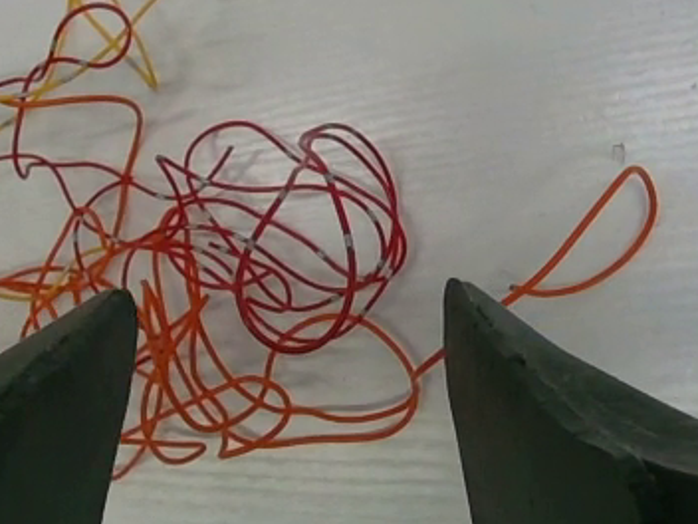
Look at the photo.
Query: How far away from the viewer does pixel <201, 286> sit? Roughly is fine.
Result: 25 cm
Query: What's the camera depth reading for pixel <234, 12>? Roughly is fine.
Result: 24 cm
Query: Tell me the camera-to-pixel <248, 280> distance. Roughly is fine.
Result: 24 cm
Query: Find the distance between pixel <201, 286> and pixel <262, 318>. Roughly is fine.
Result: 2 cm
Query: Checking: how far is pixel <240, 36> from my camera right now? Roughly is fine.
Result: 24 cm
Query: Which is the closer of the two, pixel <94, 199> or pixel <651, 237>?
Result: pixel <651, 237>
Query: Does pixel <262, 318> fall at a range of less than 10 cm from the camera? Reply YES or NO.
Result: NO
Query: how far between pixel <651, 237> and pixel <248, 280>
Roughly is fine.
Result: 12 cm
